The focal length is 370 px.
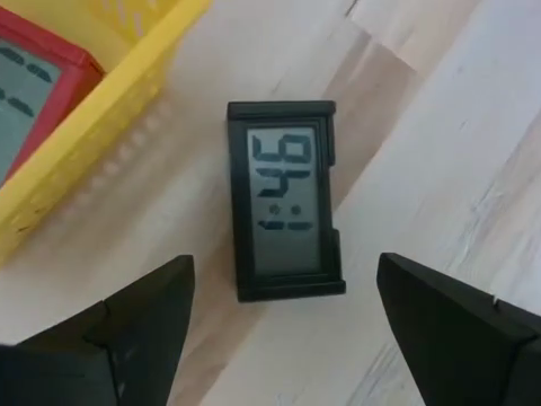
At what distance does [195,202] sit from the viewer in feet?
0.41

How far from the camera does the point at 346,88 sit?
13.5 centimetres

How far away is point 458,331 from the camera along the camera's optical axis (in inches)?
2.87

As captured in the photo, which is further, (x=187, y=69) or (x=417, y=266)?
(x=187, y=69)

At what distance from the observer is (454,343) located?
7.4cm

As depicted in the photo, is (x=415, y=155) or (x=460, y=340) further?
(x=415, y=155)

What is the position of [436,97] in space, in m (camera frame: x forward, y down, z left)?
(0.140, -0.040, -0.063)

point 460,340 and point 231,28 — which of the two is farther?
point 231,28

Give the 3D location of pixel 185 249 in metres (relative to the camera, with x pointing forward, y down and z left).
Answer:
(0.124, 0.016, 0.029)

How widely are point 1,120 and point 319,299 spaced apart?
117 mm

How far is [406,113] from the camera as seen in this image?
13.8 centimetres

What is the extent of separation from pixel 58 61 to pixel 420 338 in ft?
0.41

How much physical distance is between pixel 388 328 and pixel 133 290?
0.313 ft

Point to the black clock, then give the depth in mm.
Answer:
(284, 201), 117 mm

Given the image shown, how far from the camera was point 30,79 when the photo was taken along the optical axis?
0.11 metres

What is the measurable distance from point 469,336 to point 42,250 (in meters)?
0.12

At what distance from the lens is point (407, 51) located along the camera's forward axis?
0.14m

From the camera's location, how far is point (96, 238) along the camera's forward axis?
0.391 feet
